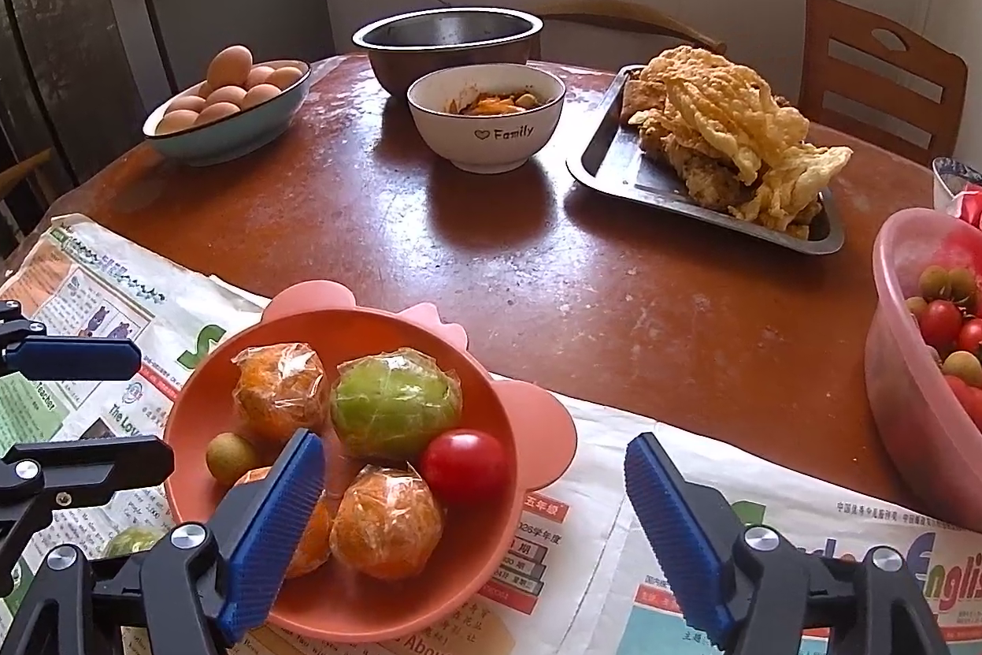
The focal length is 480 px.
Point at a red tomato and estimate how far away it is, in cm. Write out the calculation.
Pixel: (464, 466)
Opposite edges: (418, 466), (509, 466)
Size in the image = 509 - 418 = 91 px
True size ≈ 3.2 cm
Distance from the camera = focal length × true size / size in the image = 480 × 3.2 / 91 = 16.9 cm
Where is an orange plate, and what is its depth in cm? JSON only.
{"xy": [332, 601], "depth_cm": 14.4}
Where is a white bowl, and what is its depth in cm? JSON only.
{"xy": [472, 143], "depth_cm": 30.3}
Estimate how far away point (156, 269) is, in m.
0.285
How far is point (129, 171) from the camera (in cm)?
42.4
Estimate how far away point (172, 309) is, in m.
0.256
